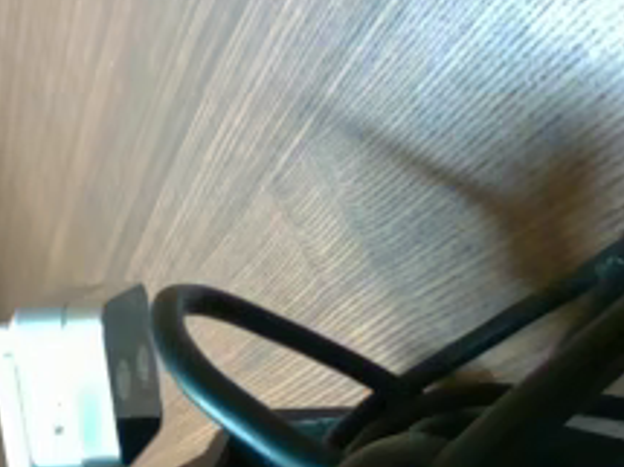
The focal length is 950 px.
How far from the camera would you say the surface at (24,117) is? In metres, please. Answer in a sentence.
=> In camera coordinates, the surface at (24,117) has a depth of 0.561 metres.
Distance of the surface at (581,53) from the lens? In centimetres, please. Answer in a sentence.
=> From where the picture was taken, the surface at (581,53) is about 21.4 centimetres away.
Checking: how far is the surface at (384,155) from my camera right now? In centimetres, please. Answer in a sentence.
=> From the viewpoint of this photo, the surface at (384,155) is 28.4 centimetres away.
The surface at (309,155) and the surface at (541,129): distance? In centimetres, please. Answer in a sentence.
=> Taking depth into account, the surface at (309,155) and the surface at (541,129) are 10.3 centimetres apart.
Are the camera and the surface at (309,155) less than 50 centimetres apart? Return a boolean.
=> True
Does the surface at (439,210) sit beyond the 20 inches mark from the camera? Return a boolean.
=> False
